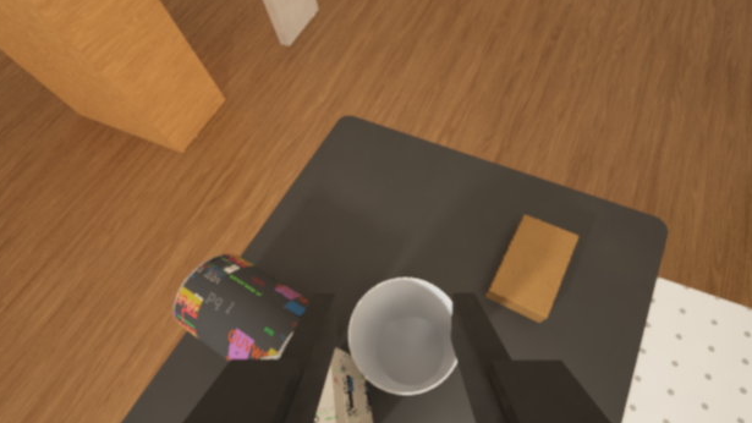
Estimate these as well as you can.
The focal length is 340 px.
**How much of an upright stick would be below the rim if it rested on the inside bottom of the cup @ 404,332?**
9 centimeters

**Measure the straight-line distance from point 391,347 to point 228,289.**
14 centimeters

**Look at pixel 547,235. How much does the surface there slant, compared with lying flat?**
0°

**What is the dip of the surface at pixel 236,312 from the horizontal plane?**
2°

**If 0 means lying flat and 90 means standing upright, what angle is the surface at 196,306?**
23°

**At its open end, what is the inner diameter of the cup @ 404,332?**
7 centimeters

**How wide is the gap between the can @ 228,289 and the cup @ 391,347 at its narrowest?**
4 centimeters

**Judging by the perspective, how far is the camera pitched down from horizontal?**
60°

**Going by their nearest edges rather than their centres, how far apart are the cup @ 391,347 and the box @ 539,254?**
5 centimeters

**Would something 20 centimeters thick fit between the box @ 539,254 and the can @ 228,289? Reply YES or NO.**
NO

